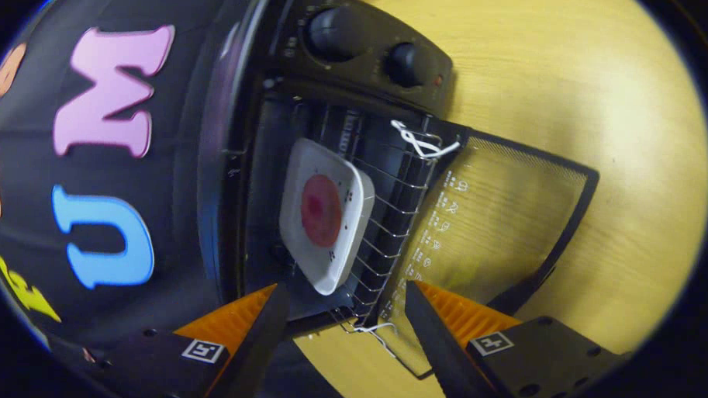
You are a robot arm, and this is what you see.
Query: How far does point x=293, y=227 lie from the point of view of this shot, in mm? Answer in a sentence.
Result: The z-distance from the camera to point x=293, y=227 is 288 millimeters.
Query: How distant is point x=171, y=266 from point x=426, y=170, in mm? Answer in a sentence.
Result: Going straight from point x=426, y=170 to point x=171, y=266 covers 728 millimeters.
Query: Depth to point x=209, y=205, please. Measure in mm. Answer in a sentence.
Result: The distance between the camera and point x=209, y=205 comes out to 123 millimeters.
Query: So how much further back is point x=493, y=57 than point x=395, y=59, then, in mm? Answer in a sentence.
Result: From the viewpoint, point x=493, y=57 is farther than point x=395, y=59 by approximately 30 millimeters.
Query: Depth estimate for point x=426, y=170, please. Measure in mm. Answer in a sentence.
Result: The distance between the lens and point x=426, y=170 is 191 millimeters.
